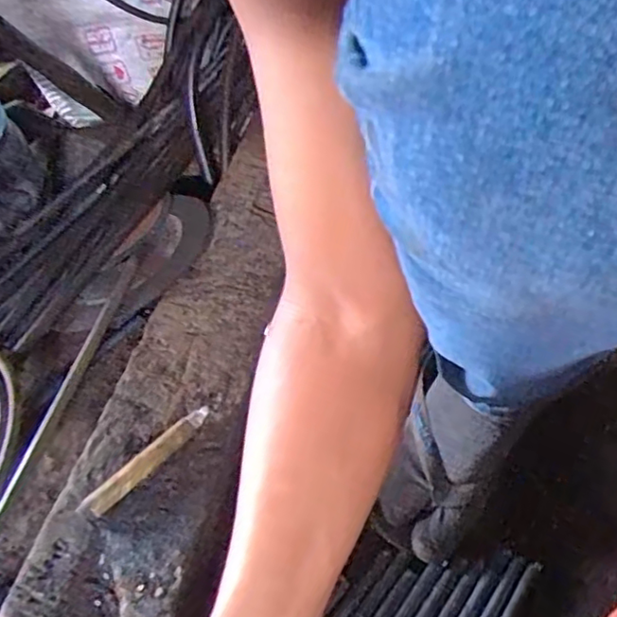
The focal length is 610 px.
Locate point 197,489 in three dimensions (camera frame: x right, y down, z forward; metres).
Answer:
(-0.086, 0.139, 0.469)

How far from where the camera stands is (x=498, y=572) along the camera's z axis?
46.7cm

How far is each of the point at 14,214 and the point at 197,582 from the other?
483mm

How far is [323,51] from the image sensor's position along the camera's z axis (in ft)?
0.802

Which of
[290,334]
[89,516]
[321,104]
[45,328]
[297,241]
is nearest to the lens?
[321,104]

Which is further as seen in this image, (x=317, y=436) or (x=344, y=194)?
(x=317, y=436)

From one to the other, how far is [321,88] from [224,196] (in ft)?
1.570

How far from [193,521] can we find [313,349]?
0.202 m

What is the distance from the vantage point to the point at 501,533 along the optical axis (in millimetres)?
485

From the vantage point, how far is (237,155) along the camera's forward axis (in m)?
0.777

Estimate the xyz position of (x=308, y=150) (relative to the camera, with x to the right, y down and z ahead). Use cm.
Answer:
(0.0, -6.9, 26.7)

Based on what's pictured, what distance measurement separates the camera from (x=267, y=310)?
58.9 cm

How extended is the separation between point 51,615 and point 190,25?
0.733 meters

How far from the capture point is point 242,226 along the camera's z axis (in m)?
0.677

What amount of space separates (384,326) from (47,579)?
31.1 centimetres

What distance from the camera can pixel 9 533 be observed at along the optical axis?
1.686ft

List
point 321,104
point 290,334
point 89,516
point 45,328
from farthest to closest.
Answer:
point 45,328, point 89,516, point 290,334, point 321,104

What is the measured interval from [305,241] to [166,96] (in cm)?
62.9

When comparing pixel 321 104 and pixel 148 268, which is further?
pixel 148 268

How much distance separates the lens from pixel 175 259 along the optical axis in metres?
0.642

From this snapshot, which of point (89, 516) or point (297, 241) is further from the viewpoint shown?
point (89, 516)

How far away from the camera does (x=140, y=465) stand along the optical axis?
469 mm

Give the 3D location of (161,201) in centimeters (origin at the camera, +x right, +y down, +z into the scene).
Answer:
(-17.9, -13.1, 74.1)
